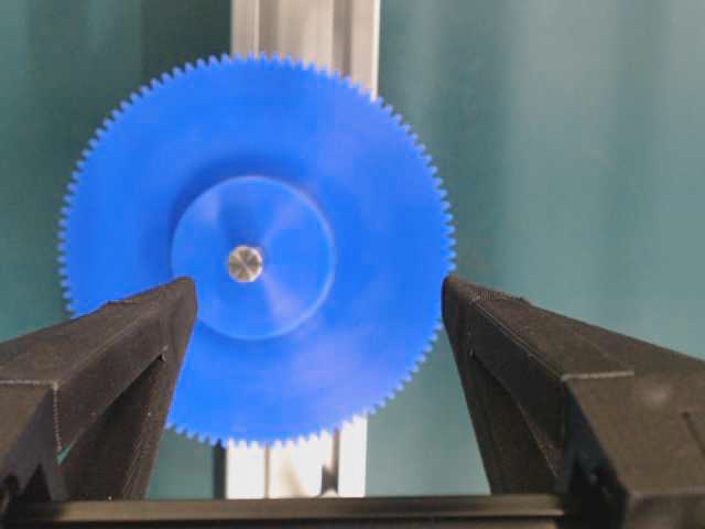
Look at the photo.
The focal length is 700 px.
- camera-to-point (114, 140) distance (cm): 26.3
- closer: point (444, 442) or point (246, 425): point (246, 425)
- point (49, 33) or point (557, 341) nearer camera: point (557, 341)
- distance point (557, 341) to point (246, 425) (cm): 18.2
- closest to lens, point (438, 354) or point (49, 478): point (49, 478)
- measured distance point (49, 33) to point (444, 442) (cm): 25.6
